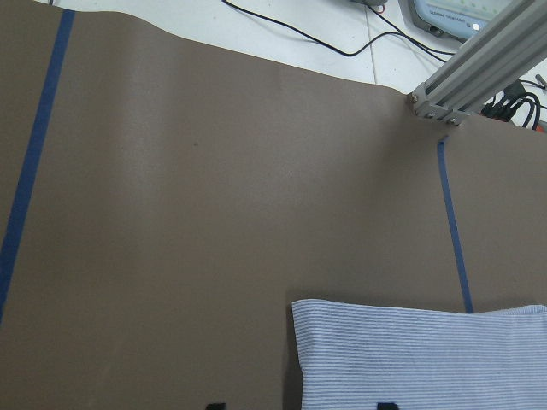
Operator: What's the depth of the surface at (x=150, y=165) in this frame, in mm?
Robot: Close to 327 millimeters.
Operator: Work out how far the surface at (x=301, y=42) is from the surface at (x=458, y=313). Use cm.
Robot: Close to 43.5 centimeters.
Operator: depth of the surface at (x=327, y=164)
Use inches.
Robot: That's 15.5 inches.
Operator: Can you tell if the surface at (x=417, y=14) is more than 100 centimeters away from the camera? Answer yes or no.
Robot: No.
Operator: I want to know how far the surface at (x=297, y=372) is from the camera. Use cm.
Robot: Looks like 30.9 centimeters.
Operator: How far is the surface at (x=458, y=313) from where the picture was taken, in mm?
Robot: Roughly 376 millimeters from the viewpoint.
